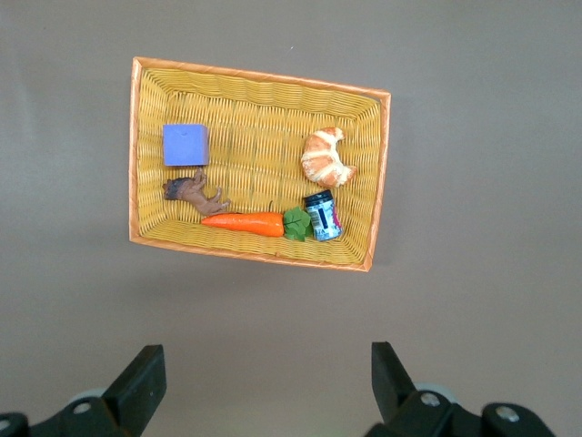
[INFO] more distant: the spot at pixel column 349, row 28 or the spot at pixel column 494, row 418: spot at pixel column 349, row 28
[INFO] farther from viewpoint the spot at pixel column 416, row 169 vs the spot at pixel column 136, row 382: spot at pixel column 416, row 169
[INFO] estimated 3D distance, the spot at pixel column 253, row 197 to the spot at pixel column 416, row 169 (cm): 29
